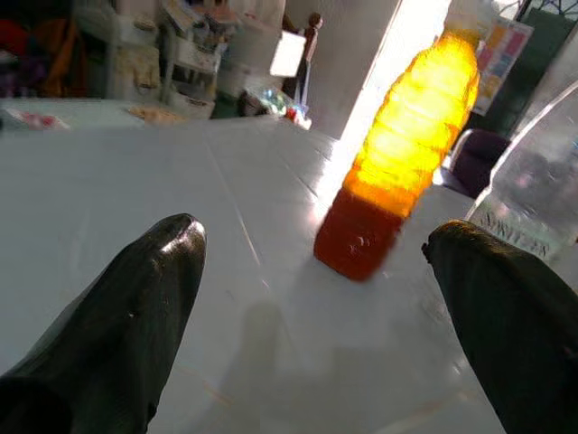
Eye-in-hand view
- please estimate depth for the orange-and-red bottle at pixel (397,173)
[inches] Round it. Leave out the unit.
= 10
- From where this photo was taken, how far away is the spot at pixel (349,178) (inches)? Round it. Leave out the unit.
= 11
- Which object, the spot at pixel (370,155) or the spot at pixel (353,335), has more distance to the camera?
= spot at pixel (370,155)
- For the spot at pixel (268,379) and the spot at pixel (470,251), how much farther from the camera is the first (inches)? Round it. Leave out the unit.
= 3
